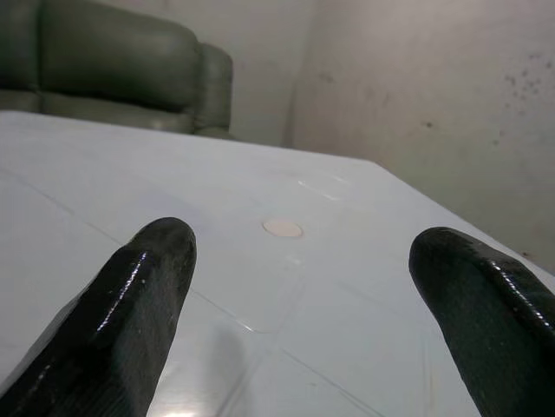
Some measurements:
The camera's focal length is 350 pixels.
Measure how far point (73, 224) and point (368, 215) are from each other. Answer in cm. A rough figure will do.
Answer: 38 cm
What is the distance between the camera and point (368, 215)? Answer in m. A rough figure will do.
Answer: 0.53 m
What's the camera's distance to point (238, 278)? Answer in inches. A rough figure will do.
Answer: 12 in
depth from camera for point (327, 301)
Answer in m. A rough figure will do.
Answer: 0.30 m
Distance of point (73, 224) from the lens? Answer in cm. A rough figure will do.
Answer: 32 cm
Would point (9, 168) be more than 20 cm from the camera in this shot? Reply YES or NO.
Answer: YES
